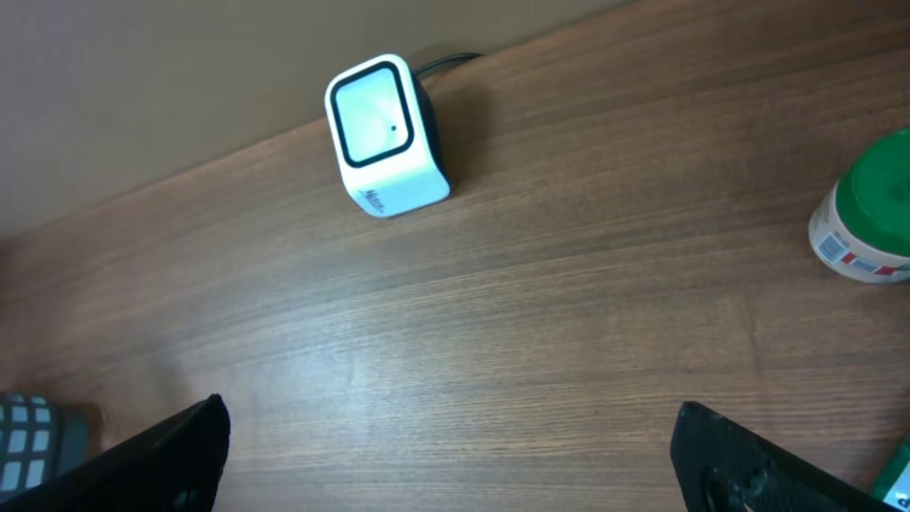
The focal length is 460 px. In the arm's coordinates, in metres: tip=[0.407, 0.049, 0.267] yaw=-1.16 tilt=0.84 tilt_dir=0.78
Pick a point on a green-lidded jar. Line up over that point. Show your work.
Green-lidded jar: at (860, 218)
Going straight down, the gripper lands at: (591, 421)
Gap right in the picture ≈ 0.157 m
Gap up in the picture ≈ 0.103 m
Picture right, in the arm's axes = (cos(yaw), sin(yaw)) = (cos(-1.16), sin(-1.16)) = (0.399, -0.917)
Picture up, in the arm's axes = (-sin(yaw), cos(yaw)) = (0.917, 0.399)
Move = gap right · picture right + gap up · picture up = 0.157 · (0.399, -0.917) + 0.103 · (0.917, 0.399) = (0.157, -0.103) m
Target = tip + move = (0.407, 0.049) + (0.157, -0.103) = (0.564, -0.054) m
Length of the move = √(0.157² + (-0.103)²) = 0.188 m
Already lined up (within 0.02 m)? 0.188 ≥ 0.02, so no
